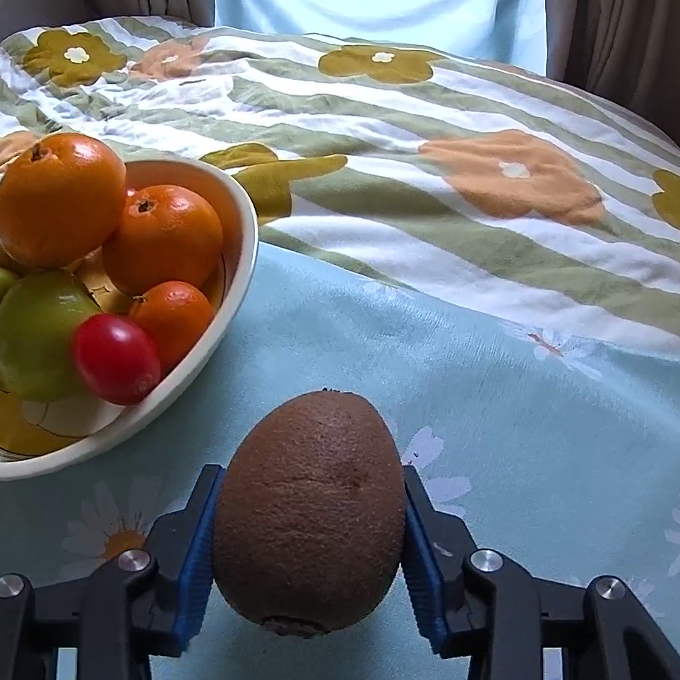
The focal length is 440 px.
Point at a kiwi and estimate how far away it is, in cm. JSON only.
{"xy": [310, 522], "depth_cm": 8.6}
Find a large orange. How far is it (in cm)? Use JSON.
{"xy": [58, 197], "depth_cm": 13.0}
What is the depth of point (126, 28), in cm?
99.3
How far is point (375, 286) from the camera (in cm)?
20.5
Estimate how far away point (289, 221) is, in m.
0.495
